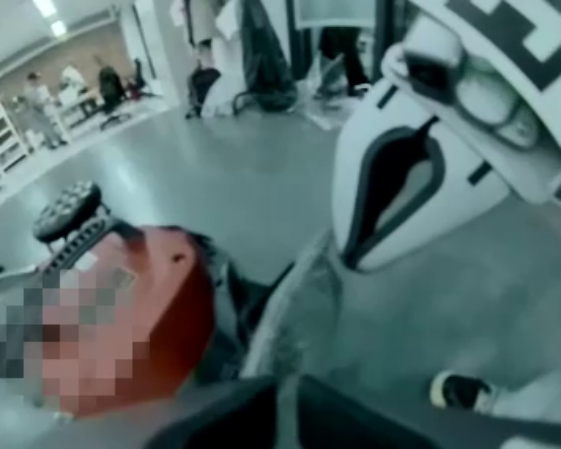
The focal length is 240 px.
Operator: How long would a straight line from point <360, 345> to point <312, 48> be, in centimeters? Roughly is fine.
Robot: 234 centimeters.
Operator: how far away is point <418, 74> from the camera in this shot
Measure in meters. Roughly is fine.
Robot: 0.10 meters.
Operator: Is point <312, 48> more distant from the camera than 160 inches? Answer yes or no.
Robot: No.
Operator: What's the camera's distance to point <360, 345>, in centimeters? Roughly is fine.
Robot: 52 centimeters.
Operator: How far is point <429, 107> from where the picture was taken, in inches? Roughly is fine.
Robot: 4 inches.
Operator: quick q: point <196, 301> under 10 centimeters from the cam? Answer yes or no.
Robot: No.
